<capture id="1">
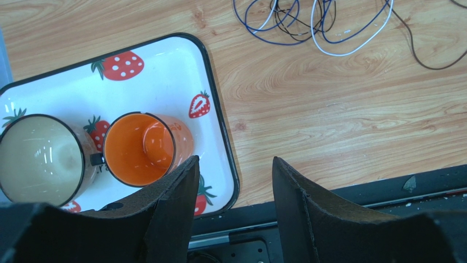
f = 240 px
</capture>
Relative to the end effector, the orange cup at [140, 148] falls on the left.
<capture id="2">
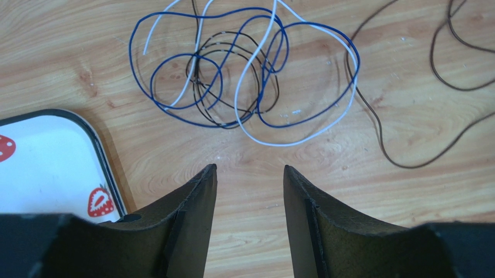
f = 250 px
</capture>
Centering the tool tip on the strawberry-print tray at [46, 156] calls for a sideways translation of 217 millimetres to the left.
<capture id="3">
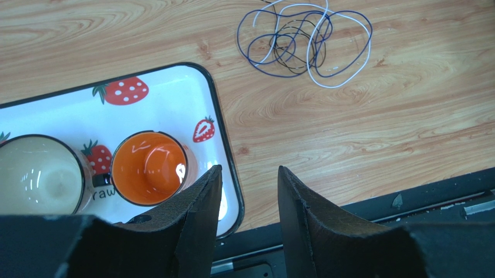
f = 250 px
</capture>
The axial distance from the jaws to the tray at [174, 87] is 228 millimetres.
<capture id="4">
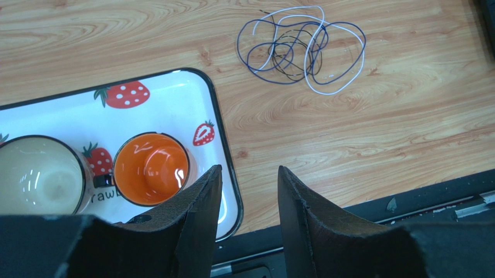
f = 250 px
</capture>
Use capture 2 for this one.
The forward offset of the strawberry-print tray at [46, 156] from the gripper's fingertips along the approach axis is 73 millimetres.
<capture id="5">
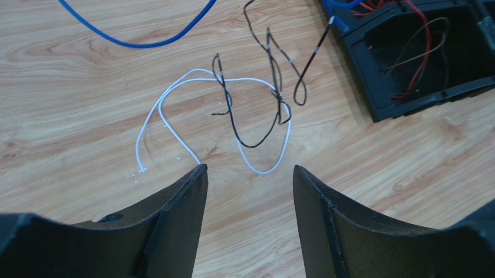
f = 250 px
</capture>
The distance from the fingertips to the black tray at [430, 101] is 249 millimetres.
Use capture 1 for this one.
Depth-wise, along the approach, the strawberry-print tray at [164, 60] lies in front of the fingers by 225 millimetres.
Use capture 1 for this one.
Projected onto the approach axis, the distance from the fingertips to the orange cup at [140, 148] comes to 120 millimetres.
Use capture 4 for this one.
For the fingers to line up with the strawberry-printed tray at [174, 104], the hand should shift 121 millimetres to the left.
